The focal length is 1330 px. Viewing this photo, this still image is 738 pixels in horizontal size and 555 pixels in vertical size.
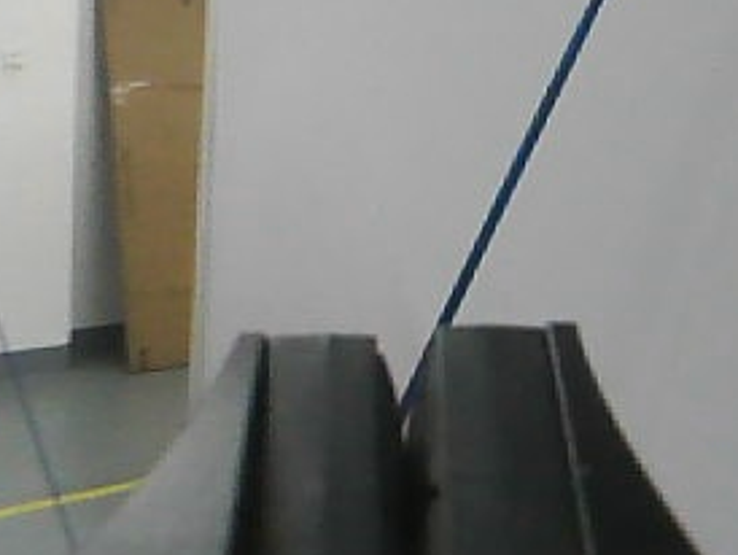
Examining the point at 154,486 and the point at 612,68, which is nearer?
the point at 154,486

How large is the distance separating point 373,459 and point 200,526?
0.01m

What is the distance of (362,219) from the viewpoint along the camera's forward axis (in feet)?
2.25

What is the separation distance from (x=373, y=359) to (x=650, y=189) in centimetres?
44.0

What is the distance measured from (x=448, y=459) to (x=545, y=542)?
0.034ft

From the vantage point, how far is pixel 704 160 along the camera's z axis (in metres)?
0.51

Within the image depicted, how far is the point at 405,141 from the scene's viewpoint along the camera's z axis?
65.4 cm

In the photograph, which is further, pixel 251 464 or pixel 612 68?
pixel 612 68

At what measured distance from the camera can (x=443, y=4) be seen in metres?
0.63

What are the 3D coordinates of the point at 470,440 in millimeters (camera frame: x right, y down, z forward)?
(7, 11, 97)

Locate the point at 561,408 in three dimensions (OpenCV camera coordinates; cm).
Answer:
(1.4, 1.0, 10.1)

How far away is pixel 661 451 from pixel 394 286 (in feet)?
0.57

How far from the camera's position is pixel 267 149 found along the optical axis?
2.435 feet

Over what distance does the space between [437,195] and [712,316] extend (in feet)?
0.54

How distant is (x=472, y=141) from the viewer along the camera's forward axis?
61.4 cm

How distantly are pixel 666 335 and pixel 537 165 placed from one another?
9.5 centimetres

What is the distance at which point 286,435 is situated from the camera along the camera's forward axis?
10.3 centimetres

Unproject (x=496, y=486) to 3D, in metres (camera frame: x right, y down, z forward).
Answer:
(0.009, 0.014, 0.093)

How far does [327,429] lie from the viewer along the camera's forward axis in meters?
0.10

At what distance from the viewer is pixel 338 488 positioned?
0.317ft
